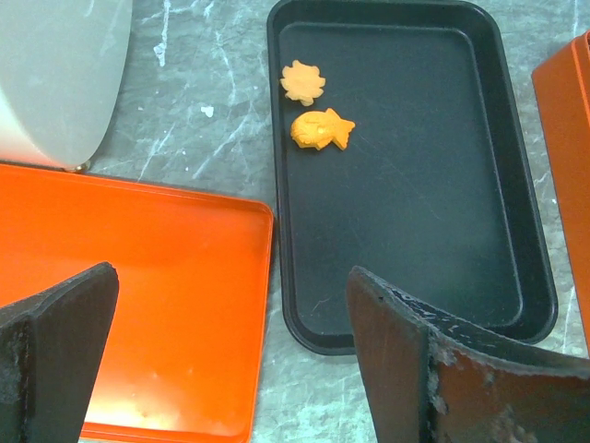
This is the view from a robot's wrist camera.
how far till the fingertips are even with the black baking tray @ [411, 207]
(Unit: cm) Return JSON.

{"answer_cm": 17}

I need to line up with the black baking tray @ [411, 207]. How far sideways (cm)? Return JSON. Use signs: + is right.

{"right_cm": 16}

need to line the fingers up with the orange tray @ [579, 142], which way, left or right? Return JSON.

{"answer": "right"}

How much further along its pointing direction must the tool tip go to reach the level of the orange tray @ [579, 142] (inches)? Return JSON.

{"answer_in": 8}

